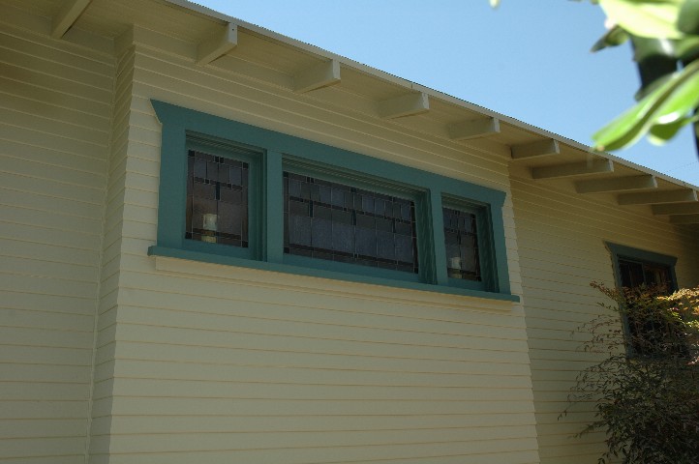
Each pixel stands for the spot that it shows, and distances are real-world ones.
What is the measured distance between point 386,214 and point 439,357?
1269 mm

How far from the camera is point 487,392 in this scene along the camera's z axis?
6.18 meters

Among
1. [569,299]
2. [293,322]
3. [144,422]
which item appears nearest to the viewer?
[144,422]

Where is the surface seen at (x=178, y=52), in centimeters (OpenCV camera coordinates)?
(-122, -128, 526)

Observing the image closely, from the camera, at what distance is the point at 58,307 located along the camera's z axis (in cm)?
477

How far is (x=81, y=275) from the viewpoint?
16.1 ft

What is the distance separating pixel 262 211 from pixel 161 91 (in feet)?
3.57

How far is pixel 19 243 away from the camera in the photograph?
473cm

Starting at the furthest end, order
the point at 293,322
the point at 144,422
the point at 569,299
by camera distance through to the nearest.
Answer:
the point at 569,299 > the point at 293,322 > the point at 144,422

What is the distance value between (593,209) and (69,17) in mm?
6327

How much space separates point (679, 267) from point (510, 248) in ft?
13.0

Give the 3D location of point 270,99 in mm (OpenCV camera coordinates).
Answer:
(-606, -1022, 5664)

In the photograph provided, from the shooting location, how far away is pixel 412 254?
20.8ft

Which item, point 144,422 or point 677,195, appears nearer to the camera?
point 144,422

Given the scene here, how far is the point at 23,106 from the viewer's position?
16.3 feet

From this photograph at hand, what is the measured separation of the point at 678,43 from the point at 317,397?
463 cm

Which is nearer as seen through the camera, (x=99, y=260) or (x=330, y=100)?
(x=99, y=260)

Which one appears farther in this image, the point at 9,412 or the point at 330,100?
the point at 330,100

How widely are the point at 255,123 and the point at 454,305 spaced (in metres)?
2.26

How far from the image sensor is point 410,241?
6.38m

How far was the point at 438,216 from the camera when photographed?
21.2 feet

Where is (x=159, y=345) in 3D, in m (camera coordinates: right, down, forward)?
(-1.18, 0.70, 4.56)

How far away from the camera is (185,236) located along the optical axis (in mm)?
4996
